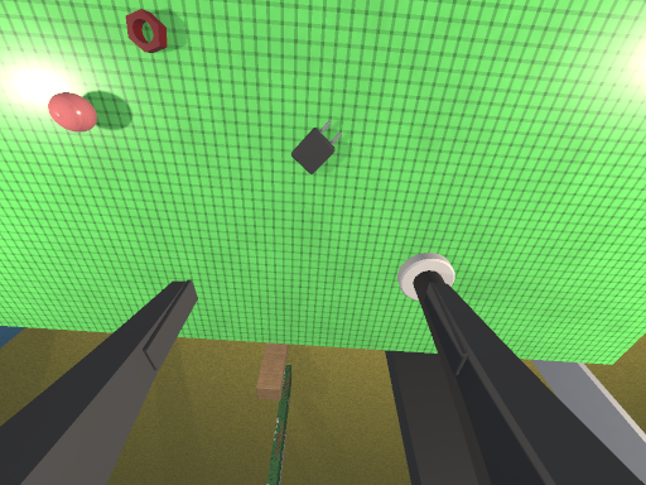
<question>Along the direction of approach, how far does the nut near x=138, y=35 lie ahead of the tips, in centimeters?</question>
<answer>26.5</answer>
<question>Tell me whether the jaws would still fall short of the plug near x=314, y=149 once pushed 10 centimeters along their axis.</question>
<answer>Yes</answer>
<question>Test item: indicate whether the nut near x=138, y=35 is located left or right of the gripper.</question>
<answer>left</answer>
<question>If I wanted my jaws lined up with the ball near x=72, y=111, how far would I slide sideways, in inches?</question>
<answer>11.0 to the left</answer>
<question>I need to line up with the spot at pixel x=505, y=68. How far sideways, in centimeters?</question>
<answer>20.9 to the right</answer>
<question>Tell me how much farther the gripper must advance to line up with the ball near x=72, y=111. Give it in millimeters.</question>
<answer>238</answer>
